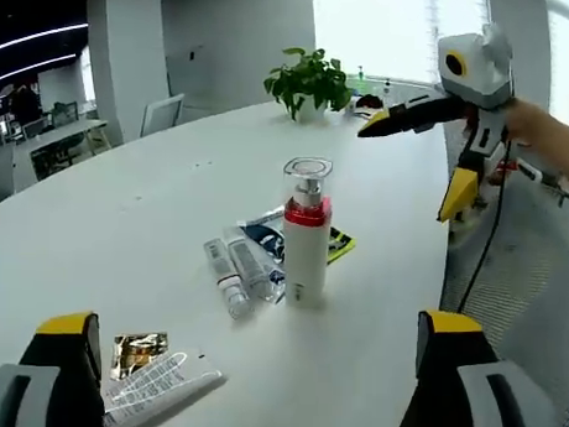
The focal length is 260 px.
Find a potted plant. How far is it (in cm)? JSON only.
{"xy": [309, 83], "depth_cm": 96.1}
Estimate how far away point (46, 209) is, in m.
0.536
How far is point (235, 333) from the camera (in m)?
0.252
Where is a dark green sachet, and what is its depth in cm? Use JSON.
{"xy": [338, 246], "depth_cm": 36.1}
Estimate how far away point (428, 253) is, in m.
0.327
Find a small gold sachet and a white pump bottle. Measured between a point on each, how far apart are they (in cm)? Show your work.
Small gold sachet: at (139, 352), depth ≈ 22.4 cm
White pump bottle: at (306, 241), depth ≈ 22.8 cm
Gap in the image plane ≈ 21.4 cm
Depth gap = 22.8 - 22.4 = 0.4 cm
Straight-line distance = √(gap in the image plane² + depth gap²) = √(21.4² + 0.4²) = 21.4 cm
